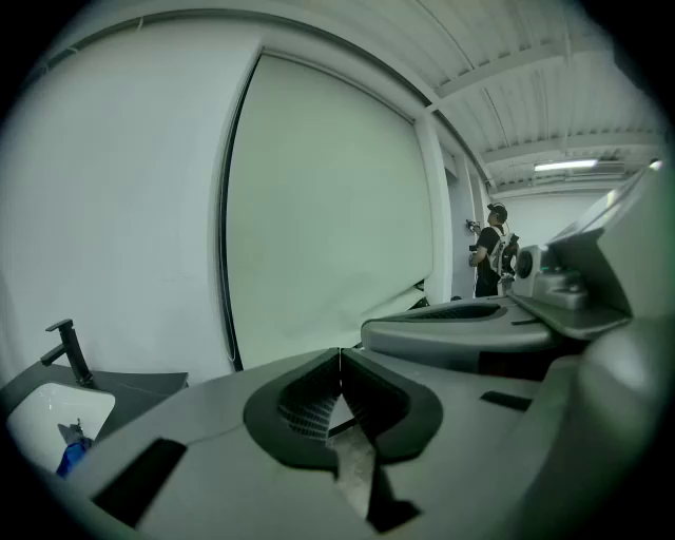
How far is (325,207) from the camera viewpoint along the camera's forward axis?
2.364 ft

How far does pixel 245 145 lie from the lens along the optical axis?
516mm

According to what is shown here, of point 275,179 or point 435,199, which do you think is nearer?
point 275,179

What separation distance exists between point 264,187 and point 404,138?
1.27 meters

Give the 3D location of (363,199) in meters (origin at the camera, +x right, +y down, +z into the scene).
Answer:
(0.151, -0.398, 0.840)

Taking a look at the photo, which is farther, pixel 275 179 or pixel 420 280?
pixel 420 280

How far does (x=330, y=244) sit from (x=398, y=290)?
58.6cm

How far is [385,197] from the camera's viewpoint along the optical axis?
932 millimetres

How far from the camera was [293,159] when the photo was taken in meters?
0.64

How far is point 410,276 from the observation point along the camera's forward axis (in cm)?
109.0

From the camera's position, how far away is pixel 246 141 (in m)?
0.52

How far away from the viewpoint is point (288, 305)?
25.64 inches

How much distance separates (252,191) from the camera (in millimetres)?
551

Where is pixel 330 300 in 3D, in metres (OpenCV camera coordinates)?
(-0.028, 0.143, 0.758)

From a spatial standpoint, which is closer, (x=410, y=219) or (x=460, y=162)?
(x=410, y=219)

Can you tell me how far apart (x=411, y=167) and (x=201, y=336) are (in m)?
1.64

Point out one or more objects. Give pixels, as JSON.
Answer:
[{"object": "person", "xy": [489, 247]}]

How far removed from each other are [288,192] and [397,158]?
2.970ft
